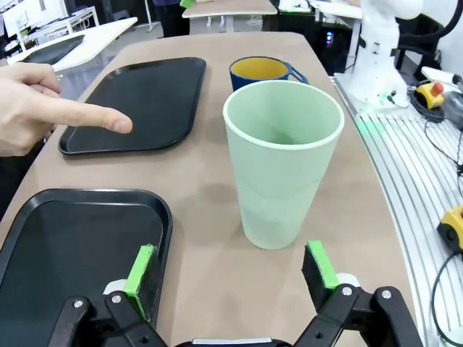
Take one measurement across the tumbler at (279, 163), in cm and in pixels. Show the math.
Physical size ≈ 7.6 cm
Endpoints: (233, 171), (332, 155)
Size in the image = √((332 − 233)² + (171 − 155)²) = 100 px
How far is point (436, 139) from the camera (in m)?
0.603
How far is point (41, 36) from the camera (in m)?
2.628
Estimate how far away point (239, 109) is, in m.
0.202
